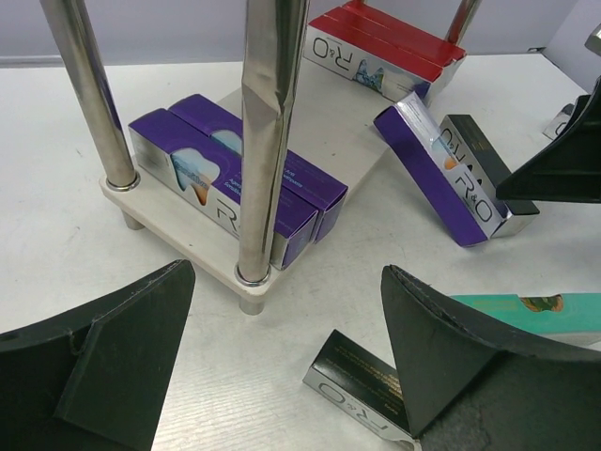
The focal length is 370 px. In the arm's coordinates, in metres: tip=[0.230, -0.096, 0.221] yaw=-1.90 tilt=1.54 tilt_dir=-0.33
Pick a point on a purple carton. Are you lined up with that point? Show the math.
Purple carton: at (186, 160)
Going straight down, the gripper lands at: (258, 397)
Error right in the picture ≈ -0.081 m
Error up in the picture ≈ 0.158 m
Picture right, in the arm's axes = (cos(yaw), sin(yaw)) = (cos(-1.90), sin(-1.90)) = (-0.323, -0.946)
Picture up, in the arm's axes = (-sin(yaw), cos(yaw)) = (0.946, -0.323)
Move = error right · picture right + error up · picture up = -0.081 · (-0.323, -0.946) + 0.158 · (0.946, -0.323) = (0.176, 0.026) m
Goal = tip + move = (0.230, -0.096) + (0.176, 0.026) = (0.406, -0.070) m
Length of the move = √(0.176² + 0.026²) = 0.178 m
Lined up (within 0.02 m)? 0.178 ≥ 0.02, so no
